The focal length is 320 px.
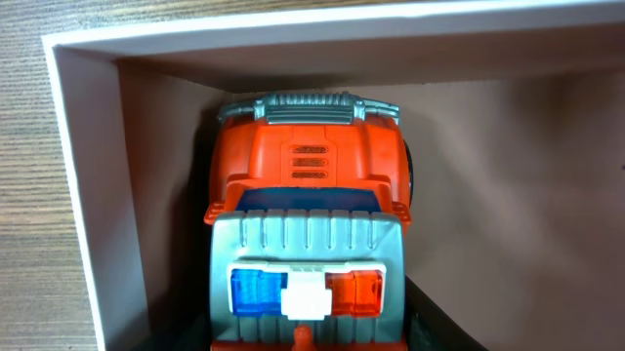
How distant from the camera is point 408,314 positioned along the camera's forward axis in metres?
0.073

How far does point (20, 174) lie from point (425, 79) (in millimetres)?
192

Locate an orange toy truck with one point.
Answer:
(308, 204)

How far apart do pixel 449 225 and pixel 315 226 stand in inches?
3.75

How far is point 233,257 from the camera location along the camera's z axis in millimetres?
68

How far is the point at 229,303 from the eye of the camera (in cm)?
6.8

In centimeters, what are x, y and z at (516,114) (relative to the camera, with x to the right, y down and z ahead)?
(8.5, -2.6, 13.2)

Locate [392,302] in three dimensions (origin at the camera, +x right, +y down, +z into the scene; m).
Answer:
(0.017, 0.028, 0.069)

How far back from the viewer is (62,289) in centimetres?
16.3

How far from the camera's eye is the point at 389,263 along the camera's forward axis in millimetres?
69

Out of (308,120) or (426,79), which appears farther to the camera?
(426,79)

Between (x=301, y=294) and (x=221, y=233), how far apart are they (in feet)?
0.070

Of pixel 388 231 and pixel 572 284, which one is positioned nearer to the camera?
pixel 388 231

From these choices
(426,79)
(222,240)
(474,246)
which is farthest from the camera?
(474,246)

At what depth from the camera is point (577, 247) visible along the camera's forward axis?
0.138 m

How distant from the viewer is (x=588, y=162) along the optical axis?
5.15 inches

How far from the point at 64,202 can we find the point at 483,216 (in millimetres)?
199

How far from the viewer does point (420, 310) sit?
2.71 inches
